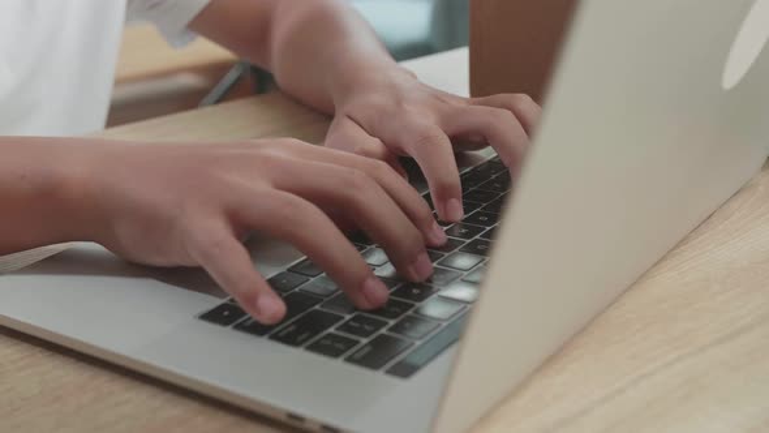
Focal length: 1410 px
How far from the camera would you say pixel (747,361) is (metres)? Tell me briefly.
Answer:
From the lens, pixel (747,361) is about 0.604 m away.
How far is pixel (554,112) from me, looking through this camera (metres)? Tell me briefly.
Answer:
From where the picture was taken, pixel (554,112) is about 0.481 m away.
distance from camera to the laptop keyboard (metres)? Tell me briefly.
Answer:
The z-distance from the camera to the laptop keyboard is 0.636 m.
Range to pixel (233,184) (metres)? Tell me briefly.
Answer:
Pixel (233,184) is at a depth of 0.681 m.
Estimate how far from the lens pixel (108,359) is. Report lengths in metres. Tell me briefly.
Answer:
The camera sees pixel (108,359) at a depth of 0.622 m.
